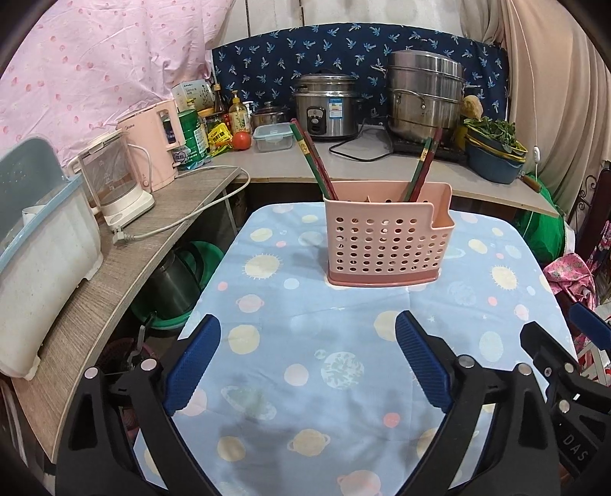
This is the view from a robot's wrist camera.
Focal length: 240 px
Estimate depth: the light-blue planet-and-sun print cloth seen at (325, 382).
246 millimeters
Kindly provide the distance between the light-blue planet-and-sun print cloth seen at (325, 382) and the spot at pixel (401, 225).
214 millimeters
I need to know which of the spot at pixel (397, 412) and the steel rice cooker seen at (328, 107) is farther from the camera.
the steel rice cooker seen at (328, 107)
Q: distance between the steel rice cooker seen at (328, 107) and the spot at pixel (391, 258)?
635 millimeters
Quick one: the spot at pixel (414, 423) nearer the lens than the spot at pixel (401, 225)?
yep
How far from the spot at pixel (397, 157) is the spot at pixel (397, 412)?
697 millimeters
